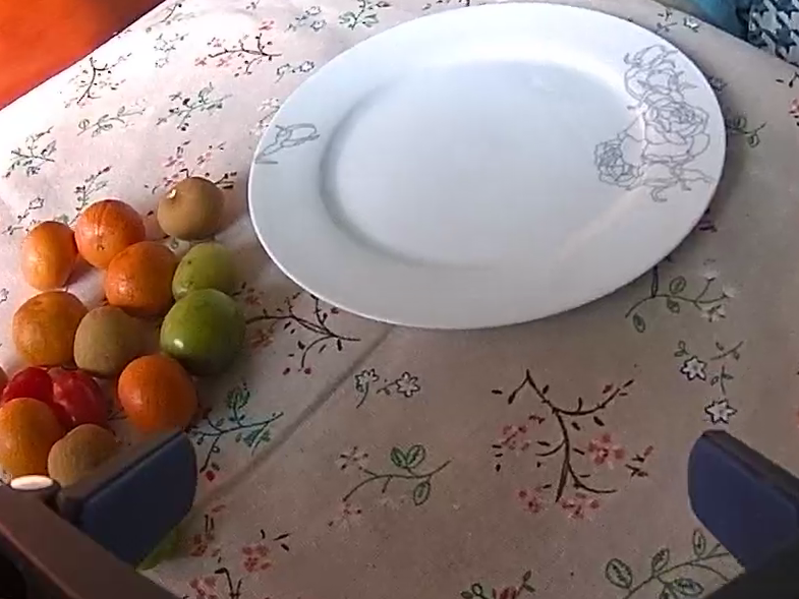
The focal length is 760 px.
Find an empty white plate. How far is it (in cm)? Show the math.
Pixel: (483, 165)
Endpoints: (246, 183), (727, 149)
Span in the image = sqrt((727 - 246)^2 + (183 - 149)^2) = 482 px
Real span ≈ 20.4 cm
Depth = focal length * real span / span in the image = 760 * 20.4 / 482 = 32.2 cm
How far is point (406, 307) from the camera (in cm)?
26.7
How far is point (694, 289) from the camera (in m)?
0.266
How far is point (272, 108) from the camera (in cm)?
38.7
